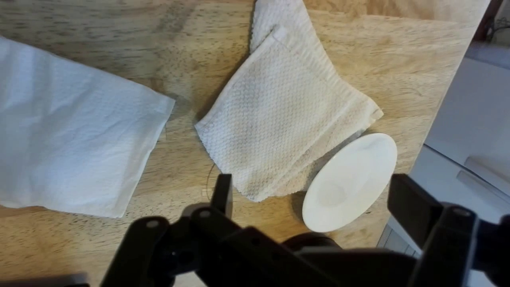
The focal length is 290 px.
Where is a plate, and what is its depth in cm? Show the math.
Pixel: (349, 182)
Opposite edges: (306, 226), (393, 139)
Size in the image = √((393 - 306)² + (226 - 139)²) = 123 px
Actual size ≈ 17.3 cm
Depth = focal length × actual size / size in the image = 290 × 17.3 / 123 = 40.8 cm
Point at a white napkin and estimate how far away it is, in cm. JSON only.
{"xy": [84, 118], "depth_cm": 24.5}
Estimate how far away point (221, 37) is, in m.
0.261
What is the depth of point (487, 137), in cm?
106.5
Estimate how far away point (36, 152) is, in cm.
24.0
